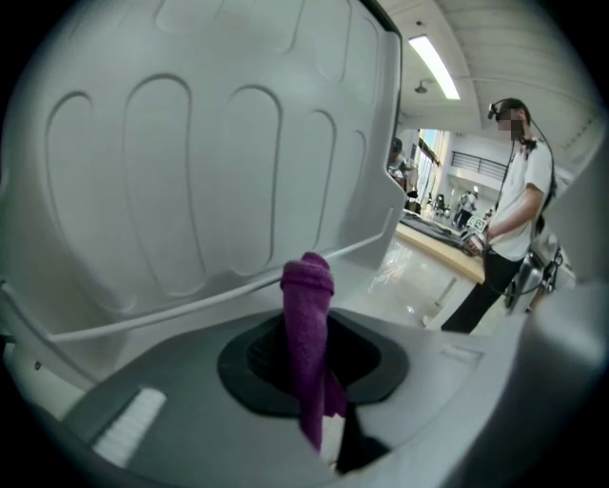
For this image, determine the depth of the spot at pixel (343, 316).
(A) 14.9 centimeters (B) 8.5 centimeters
B
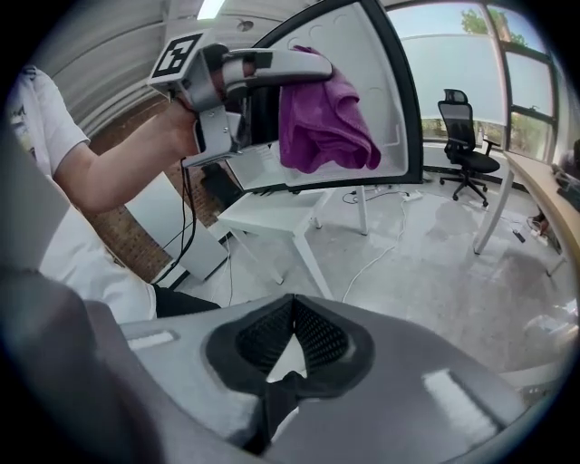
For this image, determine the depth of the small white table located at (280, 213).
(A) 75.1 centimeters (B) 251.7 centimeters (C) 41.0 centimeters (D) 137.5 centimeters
C
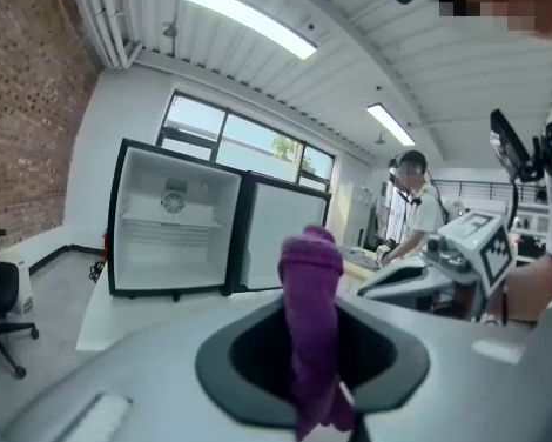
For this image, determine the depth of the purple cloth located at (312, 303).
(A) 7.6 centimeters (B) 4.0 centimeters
A
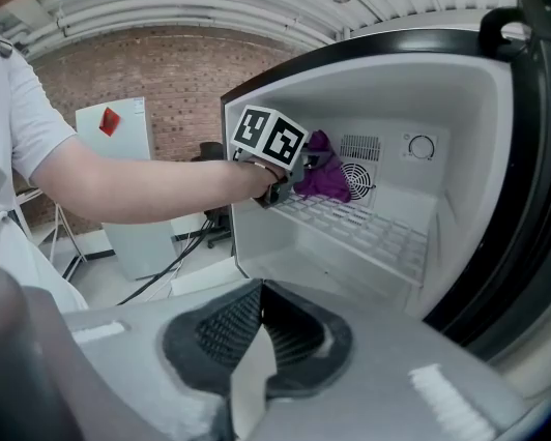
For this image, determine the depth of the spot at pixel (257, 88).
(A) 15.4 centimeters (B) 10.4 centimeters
A
